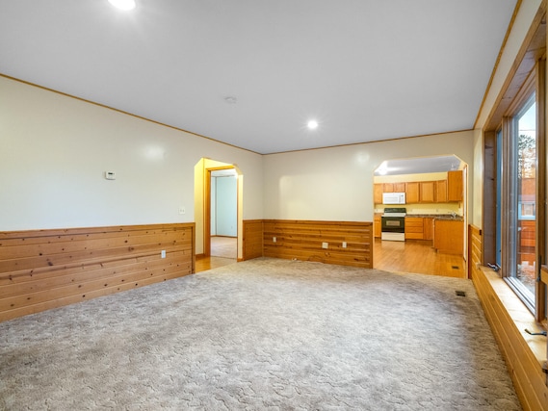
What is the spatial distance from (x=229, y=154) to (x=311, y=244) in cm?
259

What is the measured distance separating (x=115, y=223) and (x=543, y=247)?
4115mm

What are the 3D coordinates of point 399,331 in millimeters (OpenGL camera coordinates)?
(1133, -1145, -2440)

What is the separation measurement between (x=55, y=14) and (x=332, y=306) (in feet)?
11.4

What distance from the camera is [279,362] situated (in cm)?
193

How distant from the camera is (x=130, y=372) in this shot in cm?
178

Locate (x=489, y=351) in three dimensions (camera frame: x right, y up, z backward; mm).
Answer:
(1658, -1127, -2082)

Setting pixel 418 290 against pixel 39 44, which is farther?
pixel 418 290

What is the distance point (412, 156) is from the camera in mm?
4873

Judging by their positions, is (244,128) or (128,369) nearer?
(128,369)

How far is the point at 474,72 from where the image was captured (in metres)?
2.58

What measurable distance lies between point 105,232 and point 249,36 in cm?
290

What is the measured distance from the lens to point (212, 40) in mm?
2066

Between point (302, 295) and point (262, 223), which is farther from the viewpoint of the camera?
point (262, 223)

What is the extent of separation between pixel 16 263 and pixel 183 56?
8.69ft

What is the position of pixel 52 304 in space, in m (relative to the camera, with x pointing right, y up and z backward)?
(-2.46, -1.10, -2.91)

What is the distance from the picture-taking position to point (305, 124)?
419cm

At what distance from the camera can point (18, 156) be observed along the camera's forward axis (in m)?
2.69

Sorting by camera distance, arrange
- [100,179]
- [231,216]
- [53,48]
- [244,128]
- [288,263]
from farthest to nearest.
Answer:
[231,216] → [288,263] → [244,128] → [100,179] → [53,48]

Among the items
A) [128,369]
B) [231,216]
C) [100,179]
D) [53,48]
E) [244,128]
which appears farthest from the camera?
[231,216]

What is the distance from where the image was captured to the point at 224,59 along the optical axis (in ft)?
7.64

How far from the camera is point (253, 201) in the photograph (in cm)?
615

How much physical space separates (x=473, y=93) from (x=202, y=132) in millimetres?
3825
